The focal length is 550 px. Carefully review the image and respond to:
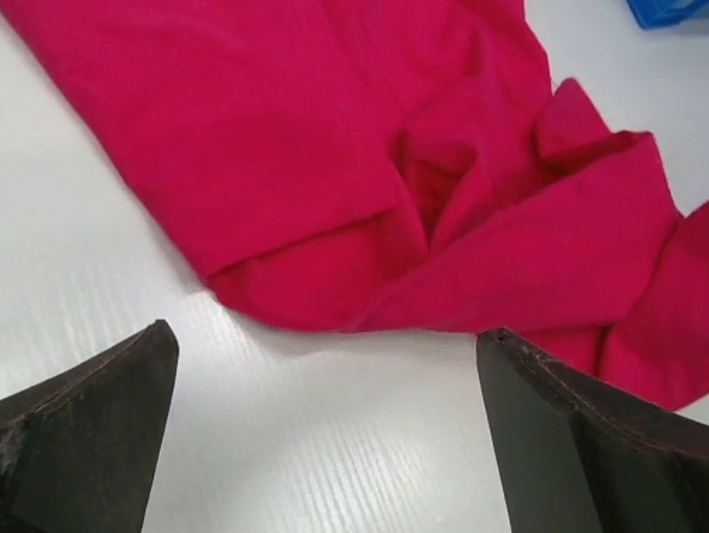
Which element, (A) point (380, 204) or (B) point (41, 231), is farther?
(A) point (380, 204)

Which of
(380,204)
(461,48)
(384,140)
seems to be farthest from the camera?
(461,48)

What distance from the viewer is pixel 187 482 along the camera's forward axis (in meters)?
0.220

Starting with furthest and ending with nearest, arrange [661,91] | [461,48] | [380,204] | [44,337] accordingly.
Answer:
[661,91]
[461,48]
[380,204]
[44,337]

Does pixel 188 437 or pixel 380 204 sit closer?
pixel 188 437

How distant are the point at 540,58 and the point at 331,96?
0.169 metres

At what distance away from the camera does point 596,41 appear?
17.44 inches

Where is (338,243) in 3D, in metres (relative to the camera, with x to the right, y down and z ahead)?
(-0.008, -0.011, 0.276)

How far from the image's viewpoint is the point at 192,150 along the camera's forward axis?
10.08 inches

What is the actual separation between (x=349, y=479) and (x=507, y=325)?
0.350ft

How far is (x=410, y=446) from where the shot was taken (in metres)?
0.268

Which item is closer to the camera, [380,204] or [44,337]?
[44,337]

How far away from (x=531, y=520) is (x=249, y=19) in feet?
0.903

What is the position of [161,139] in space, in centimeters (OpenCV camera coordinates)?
(-8.8, -5.8, 25.2)

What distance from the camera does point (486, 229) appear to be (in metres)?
0.260

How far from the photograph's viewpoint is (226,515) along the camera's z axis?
223 millimetres

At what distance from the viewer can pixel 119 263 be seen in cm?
23.3

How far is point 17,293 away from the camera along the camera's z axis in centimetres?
21.3

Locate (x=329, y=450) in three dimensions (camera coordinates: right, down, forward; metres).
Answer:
(-0.011, 0.083, 0.249)

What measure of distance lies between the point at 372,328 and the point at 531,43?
0.244m

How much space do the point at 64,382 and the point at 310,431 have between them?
0.160 meters

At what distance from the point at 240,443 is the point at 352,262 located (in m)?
0.100

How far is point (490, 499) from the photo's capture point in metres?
0.279
